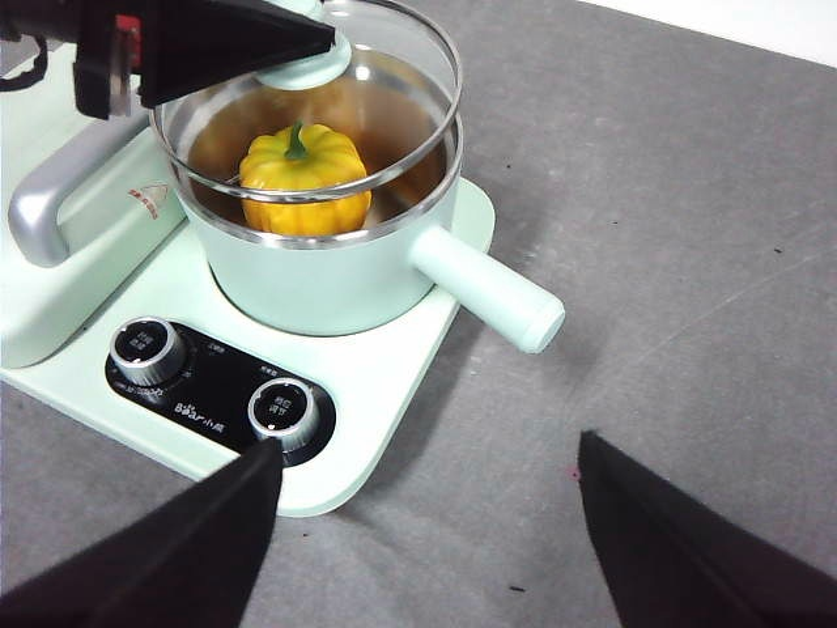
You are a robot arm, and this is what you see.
For the chrome handle, what's the left/right correction for the gripper in meters? Return JSON. Use signs: + is left.
=> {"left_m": 0.200}
Quick one: depth of the chrome handle in meters? Return JSON.
=> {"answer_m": 0.304}
